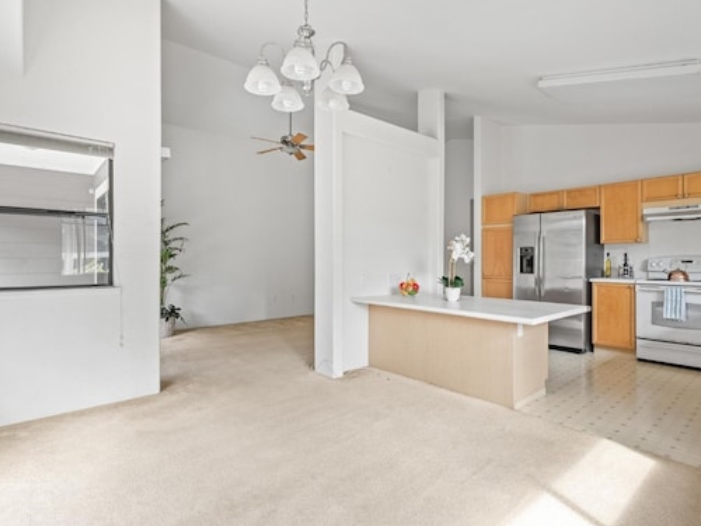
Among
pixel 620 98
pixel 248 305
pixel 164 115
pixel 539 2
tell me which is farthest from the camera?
pixel 248 305

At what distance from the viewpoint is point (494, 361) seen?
10.7 ft

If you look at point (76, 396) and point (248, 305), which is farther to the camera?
point (248, 305)

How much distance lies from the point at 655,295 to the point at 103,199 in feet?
17.8

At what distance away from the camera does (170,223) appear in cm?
682

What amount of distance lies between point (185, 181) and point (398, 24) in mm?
4696

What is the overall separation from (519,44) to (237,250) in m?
5.59

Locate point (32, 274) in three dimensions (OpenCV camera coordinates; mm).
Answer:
(-2359, 82, 3317)

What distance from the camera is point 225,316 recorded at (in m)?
7.35

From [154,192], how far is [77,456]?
80.0 inches

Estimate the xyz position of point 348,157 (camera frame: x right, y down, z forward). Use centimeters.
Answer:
(-1, -103, 412)

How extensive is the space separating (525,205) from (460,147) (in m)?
2.31

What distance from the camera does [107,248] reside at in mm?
3503

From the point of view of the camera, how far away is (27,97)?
310cm

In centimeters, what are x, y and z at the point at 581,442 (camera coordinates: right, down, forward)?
(143, 111, 252)

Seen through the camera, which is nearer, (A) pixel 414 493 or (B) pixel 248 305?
(A) pixel 414 493

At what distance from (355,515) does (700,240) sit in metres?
4.91

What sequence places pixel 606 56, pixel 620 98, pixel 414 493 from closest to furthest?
pixel 414 493 < pixel 606 56 < pixel 620 98

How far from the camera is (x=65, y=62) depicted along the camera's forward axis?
3.23 m

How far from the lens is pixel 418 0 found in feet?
9.87

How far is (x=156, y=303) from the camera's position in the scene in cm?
371

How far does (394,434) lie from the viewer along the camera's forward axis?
2.73m

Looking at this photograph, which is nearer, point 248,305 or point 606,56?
point 606,56
